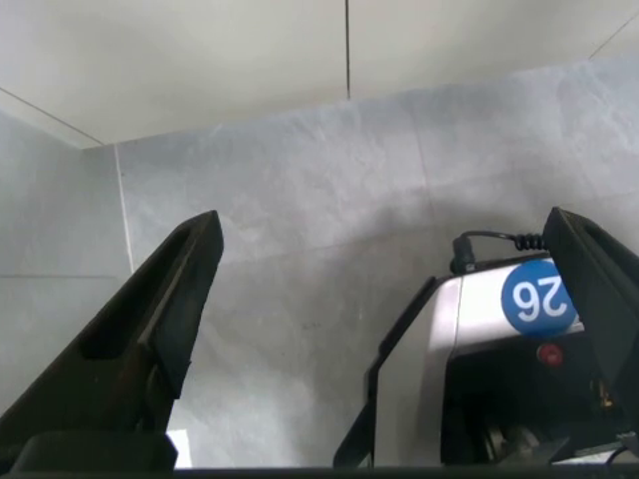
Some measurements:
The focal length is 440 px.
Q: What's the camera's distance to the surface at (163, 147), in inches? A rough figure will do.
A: about 33 inches
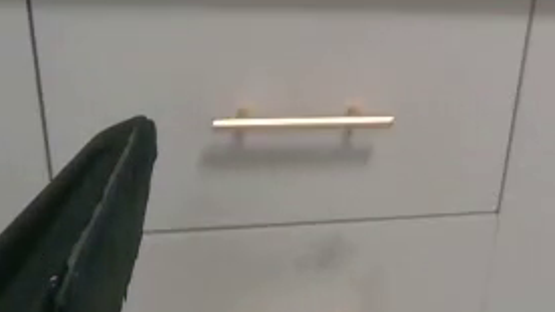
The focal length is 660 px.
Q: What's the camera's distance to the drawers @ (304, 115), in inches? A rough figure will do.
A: about 23 inches
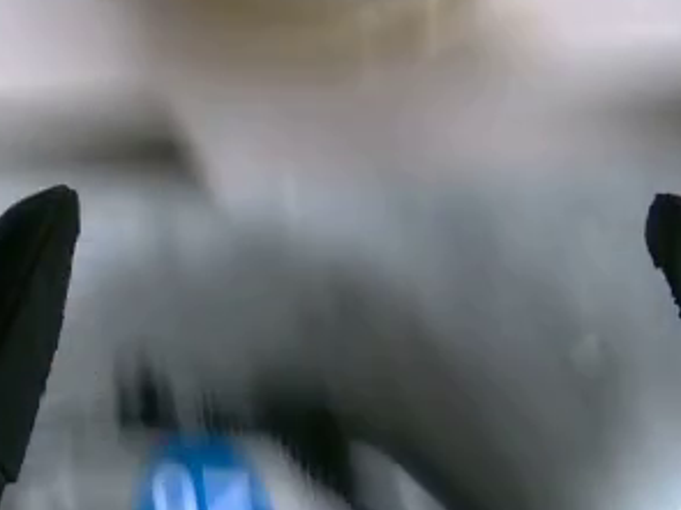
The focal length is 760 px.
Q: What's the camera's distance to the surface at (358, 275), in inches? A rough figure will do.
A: about 26 inches
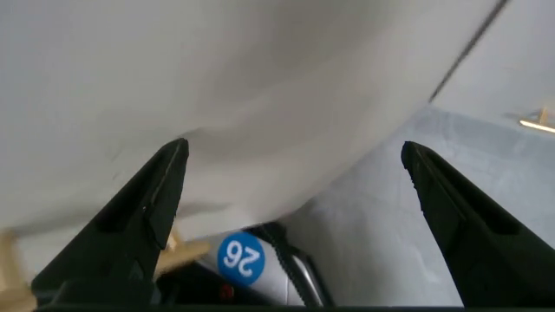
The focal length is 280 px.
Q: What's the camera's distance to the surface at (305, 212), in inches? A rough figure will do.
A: about 30 inches
